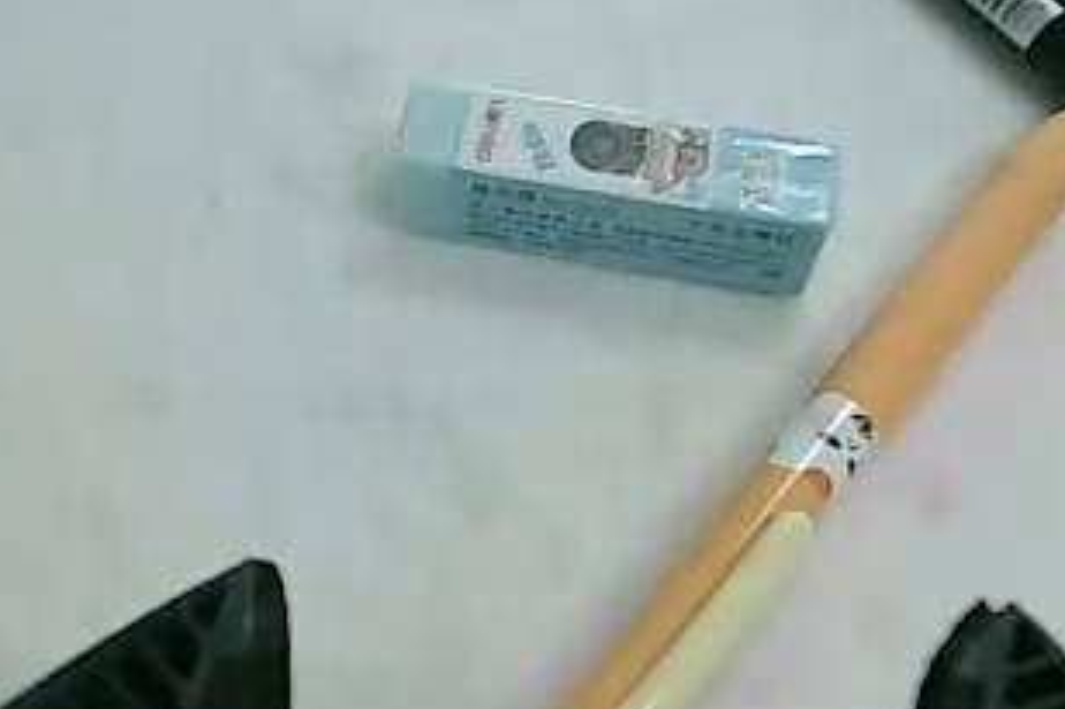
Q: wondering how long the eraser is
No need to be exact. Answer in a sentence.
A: From one end to the other, the eraser is roughly 55 millimetres.
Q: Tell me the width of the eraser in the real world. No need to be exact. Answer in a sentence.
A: A gripper closing on the eraser needs an opening of about 20 millimetres.
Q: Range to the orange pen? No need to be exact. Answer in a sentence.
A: The depth at the orange pen is 181 millimetres.
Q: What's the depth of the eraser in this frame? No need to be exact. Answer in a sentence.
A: From where the picture was taken, the eraser is about 194 millimetres away.
